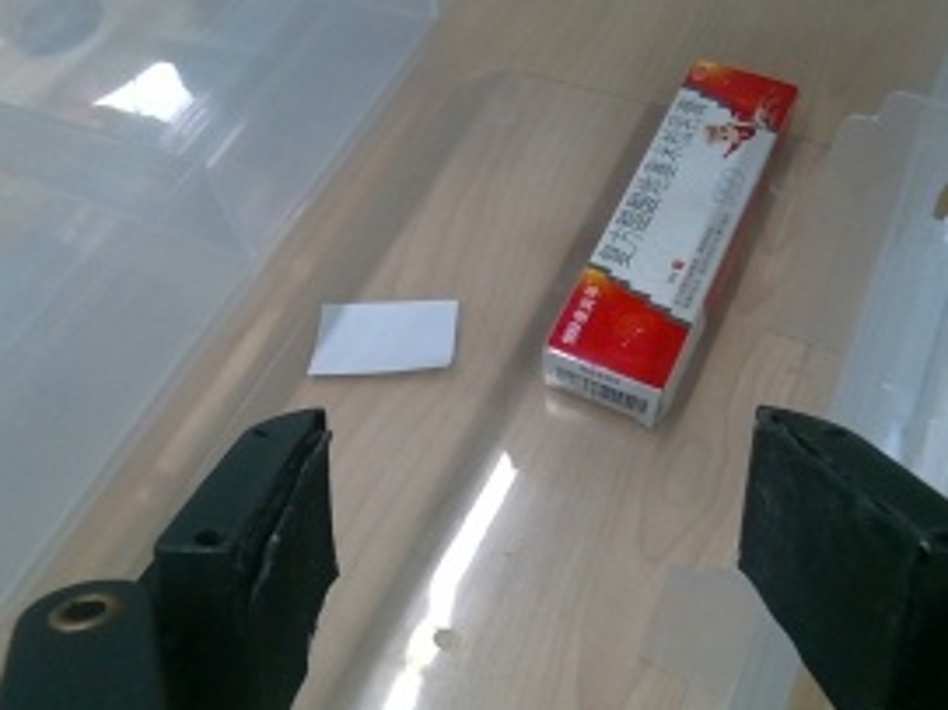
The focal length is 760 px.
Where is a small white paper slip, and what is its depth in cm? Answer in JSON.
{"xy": [383, 337], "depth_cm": 27.5}
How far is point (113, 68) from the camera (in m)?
0.374
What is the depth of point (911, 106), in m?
0.170
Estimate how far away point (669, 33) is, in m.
0.337
